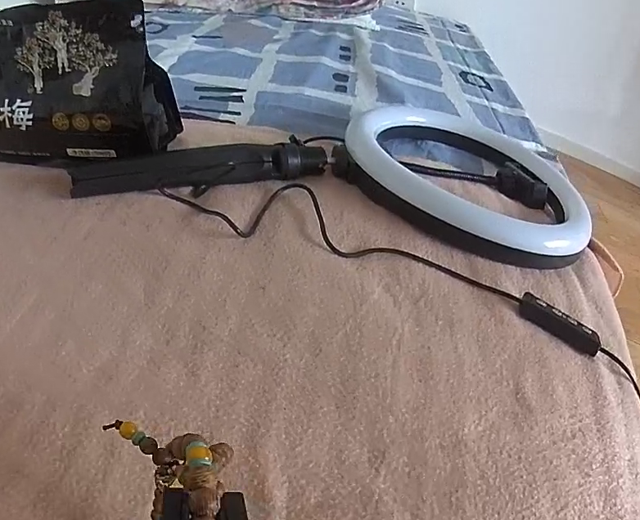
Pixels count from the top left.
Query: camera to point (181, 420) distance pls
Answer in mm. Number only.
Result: 234
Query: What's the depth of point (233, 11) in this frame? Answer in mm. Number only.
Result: 963
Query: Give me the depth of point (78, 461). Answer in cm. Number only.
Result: 20.5
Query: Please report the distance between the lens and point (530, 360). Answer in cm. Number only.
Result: 31.2
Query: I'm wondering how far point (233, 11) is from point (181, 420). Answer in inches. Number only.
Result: 37.6
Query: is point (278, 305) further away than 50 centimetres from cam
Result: No.
